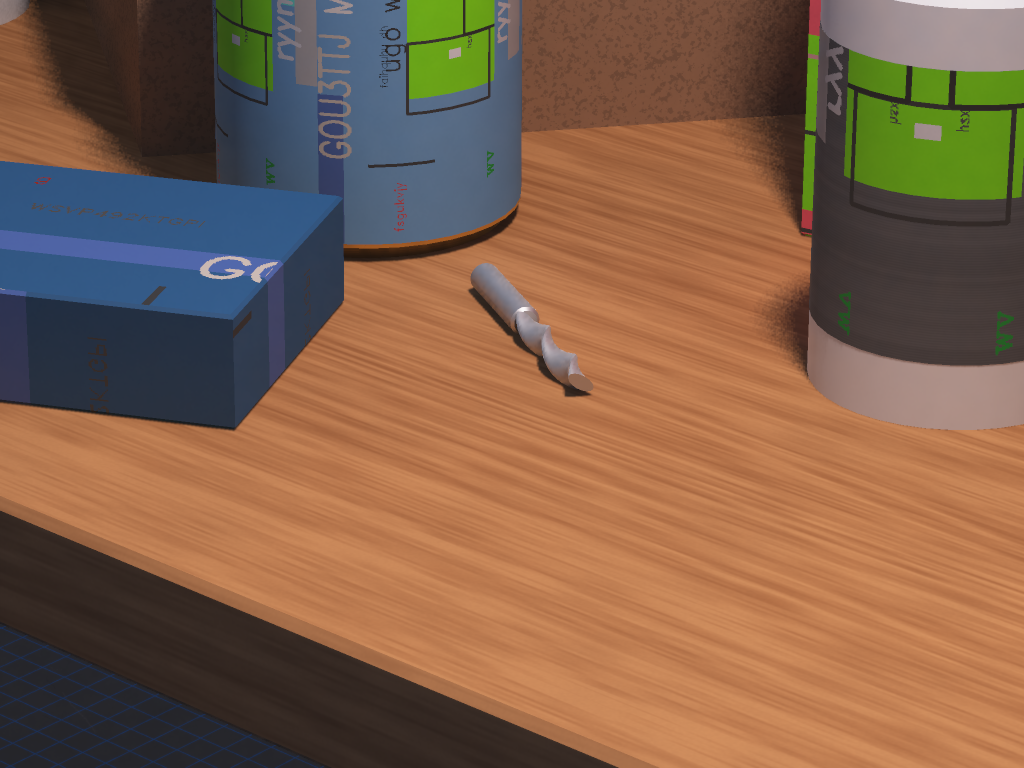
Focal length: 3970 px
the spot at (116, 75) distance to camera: 41.3 inches
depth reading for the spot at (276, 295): 34.0 inches
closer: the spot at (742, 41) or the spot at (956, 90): the spot at (956, 90)
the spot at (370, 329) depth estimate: 35.4 inches
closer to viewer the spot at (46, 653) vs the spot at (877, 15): the spot at (877, 15)
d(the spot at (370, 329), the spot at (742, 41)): 6.8 inches
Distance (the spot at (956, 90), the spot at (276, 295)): 6.1 inches
